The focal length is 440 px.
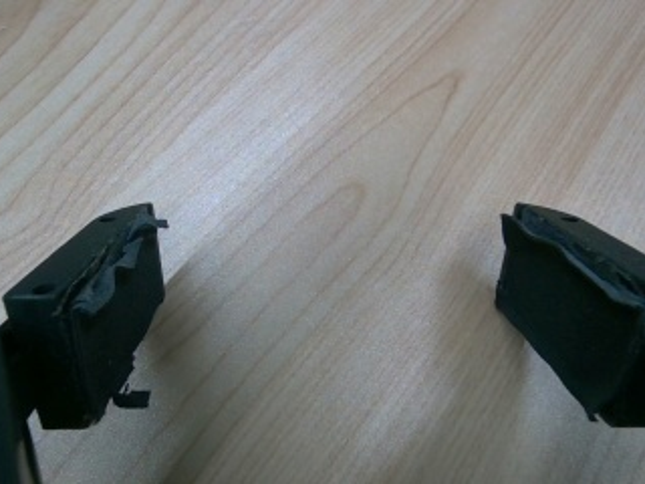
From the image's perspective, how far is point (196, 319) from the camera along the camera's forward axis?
0.318 ft

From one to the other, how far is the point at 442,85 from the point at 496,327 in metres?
0.07

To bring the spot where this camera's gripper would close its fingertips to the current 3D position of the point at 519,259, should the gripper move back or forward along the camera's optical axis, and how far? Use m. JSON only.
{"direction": "back", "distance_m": 0.028}

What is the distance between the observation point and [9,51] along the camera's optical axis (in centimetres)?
12.7

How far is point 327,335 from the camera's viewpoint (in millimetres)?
97

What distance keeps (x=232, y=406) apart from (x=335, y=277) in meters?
0.04

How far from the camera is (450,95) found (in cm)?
12.7

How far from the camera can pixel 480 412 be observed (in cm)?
9.2

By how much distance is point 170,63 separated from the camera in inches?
5.04

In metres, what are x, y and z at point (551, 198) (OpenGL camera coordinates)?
(0.058, 0.011, -0.115)

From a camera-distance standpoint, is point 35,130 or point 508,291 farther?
point 35,130

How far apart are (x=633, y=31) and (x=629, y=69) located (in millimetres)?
17

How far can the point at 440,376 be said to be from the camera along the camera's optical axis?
9.5 cm

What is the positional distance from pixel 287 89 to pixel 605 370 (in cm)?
10.1

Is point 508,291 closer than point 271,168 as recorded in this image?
Yes

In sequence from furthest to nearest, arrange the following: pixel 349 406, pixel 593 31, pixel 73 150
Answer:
1. pixel 593 31
2. pixel 73 150
3. pixel 349 406

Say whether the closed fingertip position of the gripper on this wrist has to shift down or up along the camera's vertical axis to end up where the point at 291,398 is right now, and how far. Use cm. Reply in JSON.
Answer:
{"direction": "down", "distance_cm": 3.1}

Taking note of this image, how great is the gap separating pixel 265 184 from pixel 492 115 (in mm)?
67

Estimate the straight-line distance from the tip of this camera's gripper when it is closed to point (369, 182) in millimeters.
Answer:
19

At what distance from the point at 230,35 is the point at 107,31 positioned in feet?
0.13

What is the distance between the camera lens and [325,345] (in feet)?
0.32

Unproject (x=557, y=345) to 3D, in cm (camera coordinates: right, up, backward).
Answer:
(4.0, -1.8, -7.7)

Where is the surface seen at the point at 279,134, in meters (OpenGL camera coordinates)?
(-0.012, 0.029, -0.119)

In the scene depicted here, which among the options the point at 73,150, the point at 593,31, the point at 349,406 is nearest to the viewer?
the point at 349,406

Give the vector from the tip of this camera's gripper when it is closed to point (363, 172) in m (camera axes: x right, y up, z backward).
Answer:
(0.007, 0.020, -0.003)

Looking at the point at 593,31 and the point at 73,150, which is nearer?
the point at 73,150

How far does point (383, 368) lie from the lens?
0.311ft
